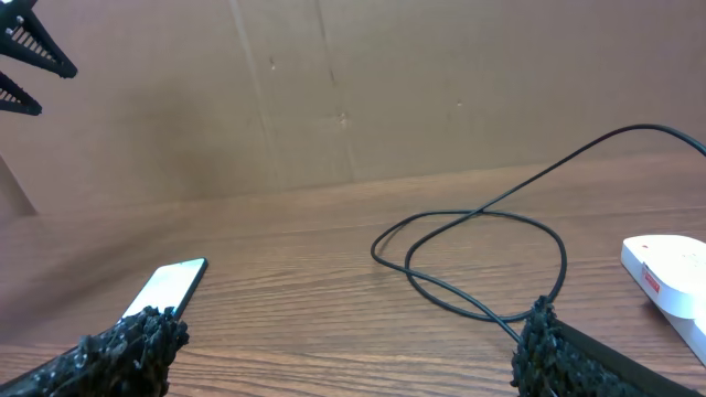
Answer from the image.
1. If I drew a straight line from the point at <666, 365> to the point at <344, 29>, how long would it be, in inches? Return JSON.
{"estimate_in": 21.3}
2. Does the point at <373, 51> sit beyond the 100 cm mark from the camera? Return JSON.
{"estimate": false}
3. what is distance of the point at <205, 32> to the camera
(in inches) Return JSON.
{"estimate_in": 23.7}
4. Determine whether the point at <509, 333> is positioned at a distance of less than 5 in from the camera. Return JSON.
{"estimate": false}
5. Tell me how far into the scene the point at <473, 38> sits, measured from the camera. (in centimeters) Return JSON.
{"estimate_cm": 52.5}
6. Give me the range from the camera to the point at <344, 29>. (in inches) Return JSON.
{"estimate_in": 21.9}
